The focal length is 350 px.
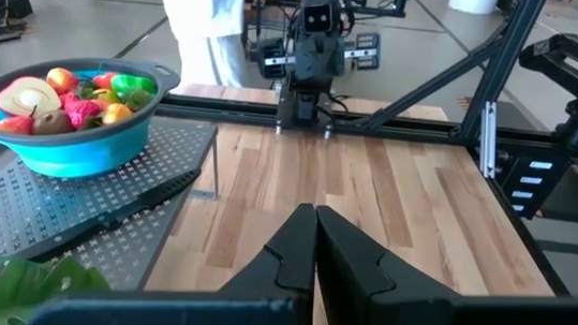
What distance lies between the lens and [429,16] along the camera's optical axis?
4863 mm

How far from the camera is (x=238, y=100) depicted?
2.710 ft

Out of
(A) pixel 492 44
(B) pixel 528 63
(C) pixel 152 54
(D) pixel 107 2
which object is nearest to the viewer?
(A) pixel 492 44

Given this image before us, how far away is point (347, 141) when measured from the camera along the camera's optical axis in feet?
2.495

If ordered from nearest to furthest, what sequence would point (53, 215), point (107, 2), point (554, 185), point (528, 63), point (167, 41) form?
point (53, 215) < point (554, 185) < point (528, 63) < point (167, 41) < point (107, 2)

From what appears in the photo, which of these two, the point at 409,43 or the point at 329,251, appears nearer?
the point at 329,251

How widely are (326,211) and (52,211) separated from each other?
1.172 feet

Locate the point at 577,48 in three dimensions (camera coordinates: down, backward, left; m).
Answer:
(-0.259, -0.799, -0.658)

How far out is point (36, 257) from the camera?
29.4 centimetres

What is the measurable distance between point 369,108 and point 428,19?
4.644 m

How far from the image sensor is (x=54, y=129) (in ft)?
1.149

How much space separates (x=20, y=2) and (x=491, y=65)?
15.043 feet

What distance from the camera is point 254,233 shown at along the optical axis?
527 mm

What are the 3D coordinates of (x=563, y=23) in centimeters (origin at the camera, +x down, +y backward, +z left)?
(-166.5, -418.3, -327.7)

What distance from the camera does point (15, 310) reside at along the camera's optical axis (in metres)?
0.192

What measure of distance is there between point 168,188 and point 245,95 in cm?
52.0

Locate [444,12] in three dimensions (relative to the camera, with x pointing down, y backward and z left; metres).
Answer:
(-2.190, -5.092, -2.266)

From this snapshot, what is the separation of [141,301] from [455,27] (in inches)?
211.53

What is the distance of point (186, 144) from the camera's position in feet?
1.511

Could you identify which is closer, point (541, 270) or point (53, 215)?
point (53, 215)

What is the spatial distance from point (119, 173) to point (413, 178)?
512mm

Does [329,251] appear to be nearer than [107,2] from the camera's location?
Yes

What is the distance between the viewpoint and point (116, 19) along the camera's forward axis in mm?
3880
